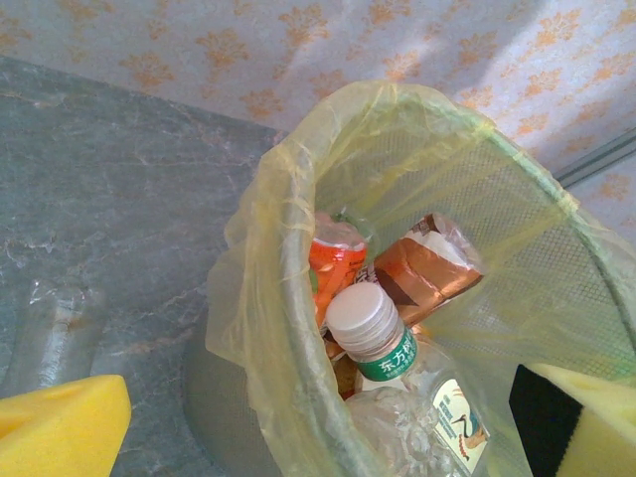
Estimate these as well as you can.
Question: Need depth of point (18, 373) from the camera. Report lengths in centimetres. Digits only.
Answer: 28.8

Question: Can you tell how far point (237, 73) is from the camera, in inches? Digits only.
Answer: 18.7

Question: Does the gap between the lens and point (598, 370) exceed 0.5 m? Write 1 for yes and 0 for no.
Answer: 0

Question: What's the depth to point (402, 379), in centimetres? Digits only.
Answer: 23.1

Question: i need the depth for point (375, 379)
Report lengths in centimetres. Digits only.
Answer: 23.3

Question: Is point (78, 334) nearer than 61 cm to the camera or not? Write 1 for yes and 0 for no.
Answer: 1

